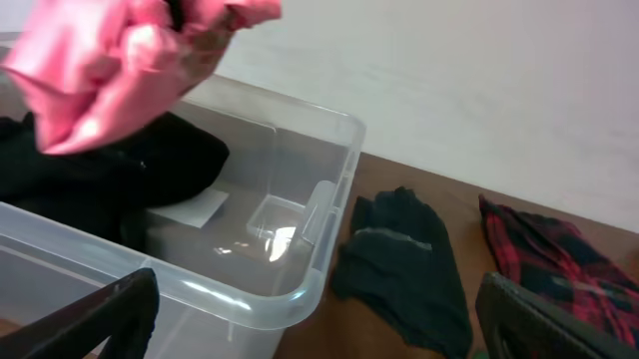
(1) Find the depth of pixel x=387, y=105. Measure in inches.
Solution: The camera is 22.5in from pixel x=387, y=105.
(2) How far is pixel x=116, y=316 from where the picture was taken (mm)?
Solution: Its depth is about 74mm.
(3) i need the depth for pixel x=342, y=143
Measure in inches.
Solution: Depth: 14.5in.
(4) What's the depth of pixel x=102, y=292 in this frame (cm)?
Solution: It's roughly 7.4cm from the lens.
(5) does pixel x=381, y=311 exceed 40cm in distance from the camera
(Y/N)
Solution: N.
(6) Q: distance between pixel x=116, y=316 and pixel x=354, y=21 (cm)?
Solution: They're about 54.3cm apart.
